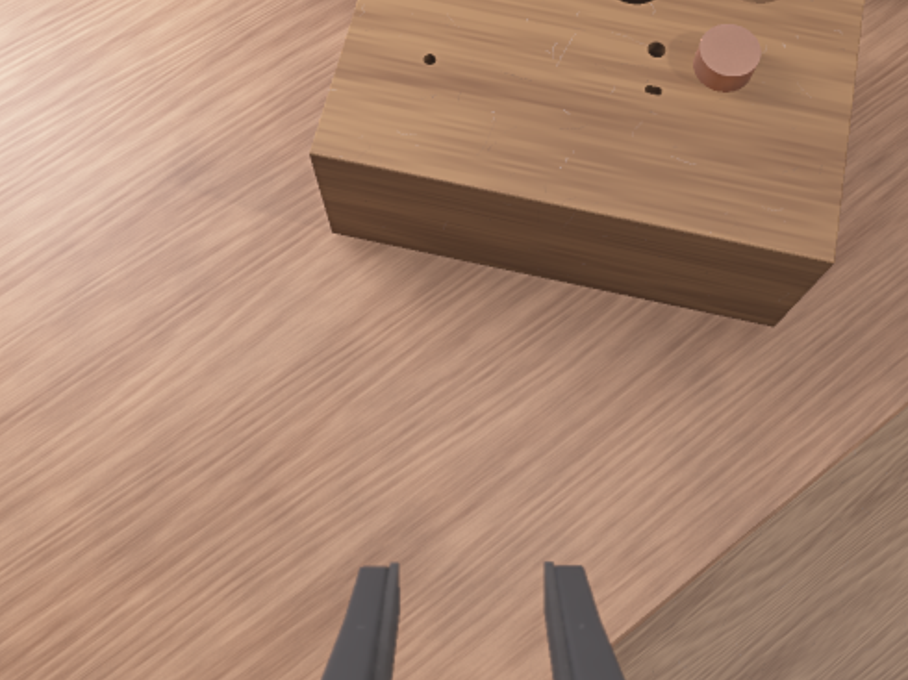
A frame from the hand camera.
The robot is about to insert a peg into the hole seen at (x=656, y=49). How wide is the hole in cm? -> 0.8
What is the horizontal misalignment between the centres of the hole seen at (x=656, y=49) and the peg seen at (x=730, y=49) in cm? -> 2.9
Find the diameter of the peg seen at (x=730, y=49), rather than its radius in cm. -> 2.6
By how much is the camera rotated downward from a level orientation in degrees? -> 72
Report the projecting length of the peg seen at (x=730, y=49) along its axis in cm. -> 1.2
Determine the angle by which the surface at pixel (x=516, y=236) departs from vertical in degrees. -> 0
